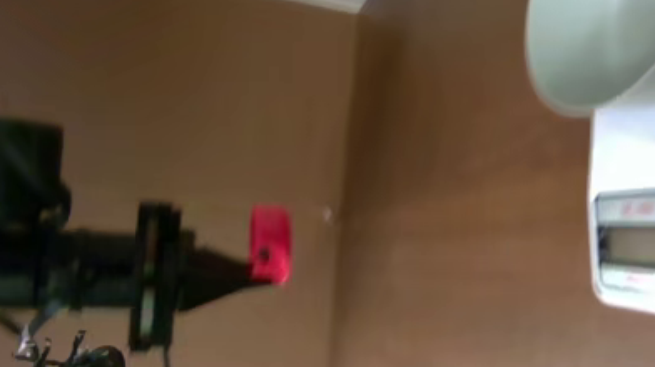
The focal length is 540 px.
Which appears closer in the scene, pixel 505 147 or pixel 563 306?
pixel 563 306

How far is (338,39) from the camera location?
1.10 metres

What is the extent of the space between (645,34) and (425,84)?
0.42 metres

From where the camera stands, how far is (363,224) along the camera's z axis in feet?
2.87

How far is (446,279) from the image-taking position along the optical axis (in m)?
0.54

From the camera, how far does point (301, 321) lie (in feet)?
3.29

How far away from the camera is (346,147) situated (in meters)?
1.06

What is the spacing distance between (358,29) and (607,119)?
84.1 centimetres

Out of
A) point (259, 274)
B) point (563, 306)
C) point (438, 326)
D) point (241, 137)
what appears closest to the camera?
point (563, 306)

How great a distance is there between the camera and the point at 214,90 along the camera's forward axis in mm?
1034

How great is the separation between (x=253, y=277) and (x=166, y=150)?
2.142 ft

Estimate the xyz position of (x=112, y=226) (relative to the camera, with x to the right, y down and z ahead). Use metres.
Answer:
(-0.358, 0.072, 0.970)

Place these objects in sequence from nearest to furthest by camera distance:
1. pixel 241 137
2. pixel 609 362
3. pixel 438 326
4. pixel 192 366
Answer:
pixel 609 362 → pixel 438 326 → pixel 192 366 → pixel 241 137

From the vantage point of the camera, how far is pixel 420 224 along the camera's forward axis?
24.90 inches

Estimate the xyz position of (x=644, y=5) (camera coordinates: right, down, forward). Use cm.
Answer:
(15.9, -9.0, 25.2)

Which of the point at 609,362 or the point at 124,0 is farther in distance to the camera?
the point at 124,0

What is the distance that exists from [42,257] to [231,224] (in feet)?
2.09

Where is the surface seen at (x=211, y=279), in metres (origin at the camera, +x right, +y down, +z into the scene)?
(-0.079, 0.067, 0.391)

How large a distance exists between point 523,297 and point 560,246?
6.0 cm

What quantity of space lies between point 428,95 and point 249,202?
46.7 centimetres

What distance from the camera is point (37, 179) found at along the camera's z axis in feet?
1.21

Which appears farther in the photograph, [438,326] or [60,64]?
[60,64]

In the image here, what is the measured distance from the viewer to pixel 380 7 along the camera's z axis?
93.6 cm
